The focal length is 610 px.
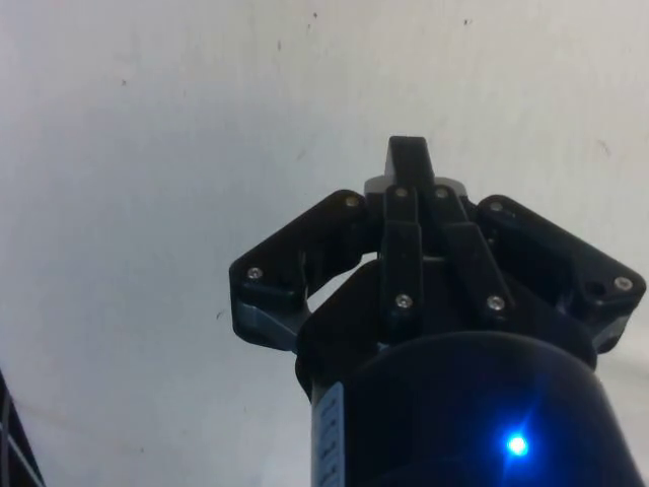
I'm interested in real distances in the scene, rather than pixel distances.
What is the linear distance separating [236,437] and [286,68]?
1.346 feet

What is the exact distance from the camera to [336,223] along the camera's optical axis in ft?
0.581

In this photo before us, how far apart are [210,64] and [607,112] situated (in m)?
0.285

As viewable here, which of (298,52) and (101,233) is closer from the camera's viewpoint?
(298,52)

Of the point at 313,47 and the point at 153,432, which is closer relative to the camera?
the point at 313,47

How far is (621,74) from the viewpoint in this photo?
430 millimetres

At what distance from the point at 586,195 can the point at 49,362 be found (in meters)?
0.517

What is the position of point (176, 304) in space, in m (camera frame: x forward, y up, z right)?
(0.564, -0.046, -0.137)

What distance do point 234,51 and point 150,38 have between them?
0.189ft

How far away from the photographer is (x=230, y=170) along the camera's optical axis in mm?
483

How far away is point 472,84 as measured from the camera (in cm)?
43.7

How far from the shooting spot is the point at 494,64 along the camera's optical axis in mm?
429

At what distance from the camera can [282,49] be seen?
16.82 inches

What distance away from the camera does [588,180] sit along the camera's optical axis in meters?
0.478

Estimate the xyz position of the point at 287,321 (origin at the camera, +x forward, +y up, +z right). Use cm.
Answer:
(15.8, -1.7, -1.0)

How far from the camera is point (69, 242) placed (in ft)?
1.735

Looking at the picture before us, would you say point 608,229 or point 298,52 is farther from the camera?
point 608,229

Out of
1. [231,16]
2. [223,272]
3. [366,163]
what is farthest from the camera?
[223,272]

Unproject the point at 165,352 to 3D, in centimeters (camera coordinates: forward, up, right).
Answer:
(59.9, -9.5, -15.6)

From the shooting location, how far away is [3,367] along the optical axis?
2.035ft

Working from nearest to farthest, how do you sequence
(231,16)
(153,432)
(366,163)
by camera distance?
1. (231,16)
2. (366,163)
3. (153,432)

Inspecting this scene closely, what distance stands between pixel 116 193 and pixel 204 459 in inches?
13.41

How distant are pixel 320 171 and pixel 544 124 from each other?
168 mm
